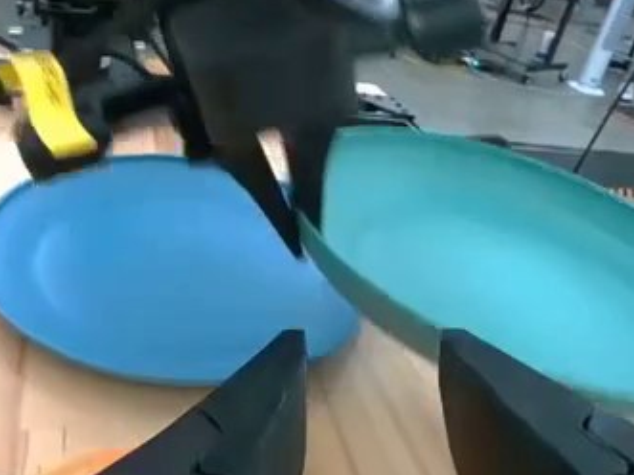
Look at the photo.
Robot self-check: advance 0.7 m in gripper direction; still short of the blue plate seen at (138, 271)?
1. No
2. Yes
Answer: 1
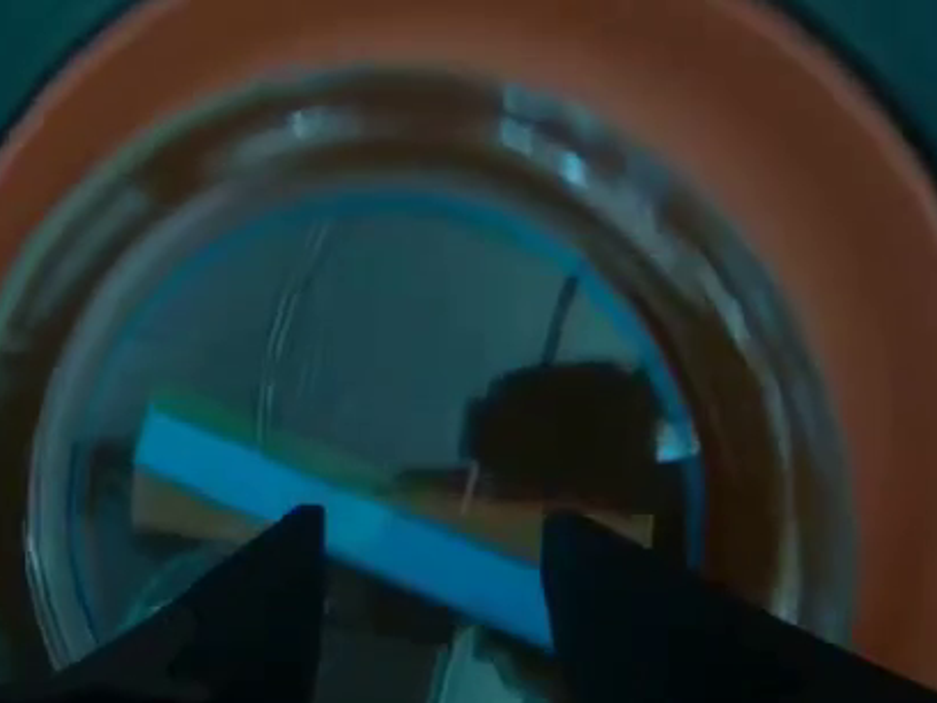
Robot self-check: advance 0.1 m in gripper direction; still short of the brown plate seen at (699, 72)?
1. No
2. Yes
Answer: 1
